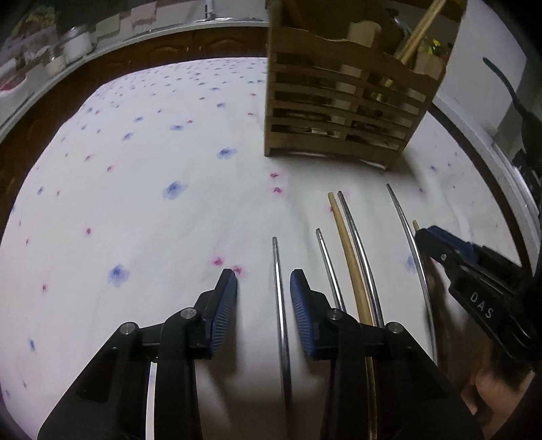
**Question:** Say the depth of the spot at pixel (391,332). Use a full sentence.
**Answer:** The depth of the spot at pixel (391,332) is 65 millimetres.

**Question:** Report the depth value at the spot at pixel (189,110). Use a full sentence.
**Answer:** The depth at the spot at pixel (189,110) is 221 millimetres.

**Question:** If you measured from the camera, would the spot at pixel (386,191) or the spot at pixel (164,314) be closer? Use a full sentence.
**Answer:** Looking at the spot at pixel (386,191) and the spot at pixel (164,314), the camera sits closer to the spot at pixel (164,314).

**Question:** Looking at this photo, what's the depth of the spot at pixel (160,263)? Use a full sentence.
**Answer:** The spot at pixel (160,263) has a depth from the camera of 125 millimetres.

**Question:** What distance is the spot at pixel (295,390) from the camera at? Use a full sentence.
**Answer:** The picture puts the spot at pixel (295,390) at a depth of 90 millimetres.

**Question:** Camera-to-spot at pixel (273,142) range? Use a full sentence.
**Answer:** By my estimate, the spot at pixel (273,142) is 172 millimetres from the camera.

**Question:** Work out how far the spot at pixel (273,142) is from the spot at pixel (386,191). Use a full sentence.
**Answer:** The spot at pixel (386,191) lies at a distance from the spot at pixel (273,142) of about 115 millimetres.

